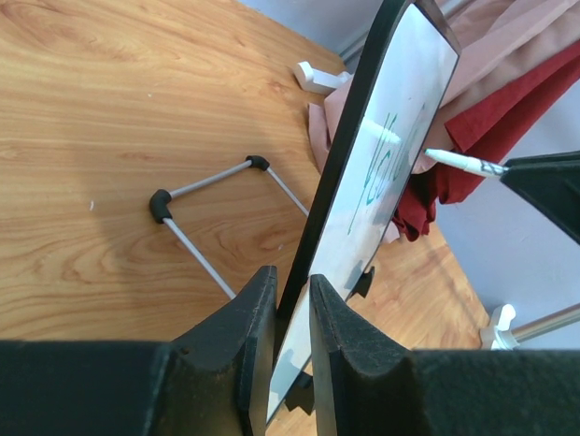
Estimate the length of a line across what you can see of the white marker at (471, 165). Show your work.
True span ≈ 5.4 cm
Opposite edges: (425, 152), (503, 174)
Apparent span = √((503 − 425)² + (174 − 152)²) = 81 px
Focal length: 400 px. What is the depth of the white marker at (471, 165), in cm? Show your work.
Depth = focal length × true span / apparent span = 400 × 5.4 / 81 = 26.7 cm
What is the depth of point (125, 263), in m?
0.229
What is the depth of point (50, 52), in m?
0.260
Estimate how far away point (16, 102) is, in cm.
22.4
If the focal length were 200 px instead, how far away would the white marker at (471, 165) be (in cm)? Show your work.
Depth = focal length × true span / apparent span = 200 × 5.4 / 81 = 13.3 cm
